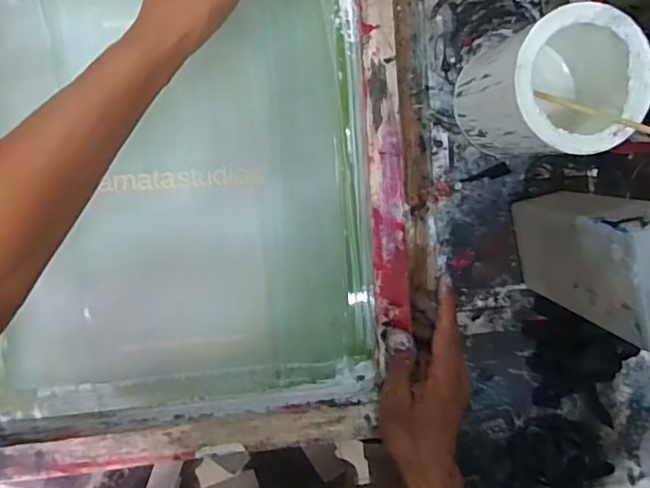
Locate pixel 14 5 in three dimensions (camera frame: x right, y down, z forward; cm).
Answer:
(-26.8, -20.7, 44.8)

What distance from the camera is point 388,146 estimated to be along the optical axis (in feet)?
1.451

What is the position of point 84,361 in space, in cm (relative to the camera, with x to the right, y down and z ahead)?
(-21.3, 10.4, 47.9)

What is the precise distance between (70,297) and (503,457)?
472 mm

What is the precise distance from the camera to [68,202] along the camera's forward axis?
0.339 m

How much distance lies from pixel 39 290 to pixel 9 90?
177 millimetres

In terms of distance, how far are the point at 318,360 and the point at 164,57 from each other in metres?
0.299

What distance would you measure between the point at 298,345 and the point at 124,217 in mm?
196

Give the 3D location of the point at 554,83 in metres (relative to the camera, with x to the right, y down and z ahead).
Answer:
(0.219, -0.154, 0.478)

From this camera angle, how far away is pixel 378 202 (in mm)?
448

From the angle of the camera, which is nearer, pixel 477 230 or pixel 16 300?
pixel 16 300

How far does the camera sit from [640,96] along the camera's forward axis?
37.8 cm

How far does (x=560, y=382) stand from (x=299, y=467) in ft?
0.951

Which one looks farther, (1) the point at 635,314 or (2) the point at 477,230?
(2) the point at 477,230

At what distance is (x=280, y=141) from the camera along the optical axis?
1.557 feet

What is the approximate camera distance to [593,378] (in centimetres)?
54.8

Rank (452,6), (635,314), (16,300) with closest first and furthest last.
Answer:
(16,300) → (635,314) → (452,6)

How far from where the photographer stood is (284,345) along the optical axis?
492mm

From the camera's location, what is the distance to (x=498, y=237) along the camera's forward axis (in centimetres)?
54.0

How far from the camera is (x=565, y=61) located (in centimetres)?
46.3

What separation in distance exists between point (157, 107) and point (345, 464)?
0.410m

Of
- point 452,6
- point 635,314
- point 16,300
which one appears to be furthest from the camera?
point 452,6

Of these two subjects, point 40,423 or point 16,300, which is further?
point 40,423
